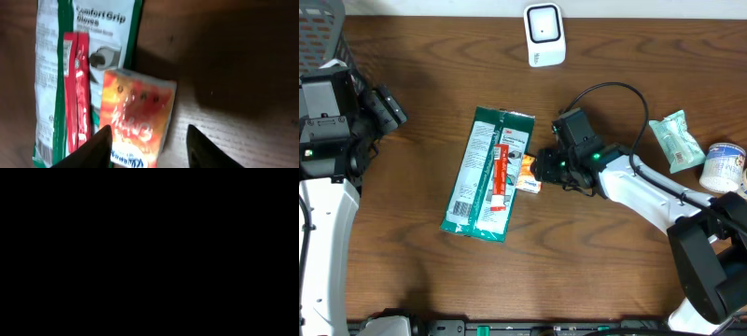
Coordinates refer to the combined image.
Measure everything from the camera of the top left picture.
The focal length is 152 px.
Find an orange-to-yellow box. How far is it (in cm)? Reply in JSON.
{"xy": [138, 112], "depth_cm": 10.5}
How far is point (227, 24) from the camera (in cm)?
9.7
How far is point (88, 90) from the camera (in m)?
0.144
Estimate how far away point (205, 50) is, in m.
0.106
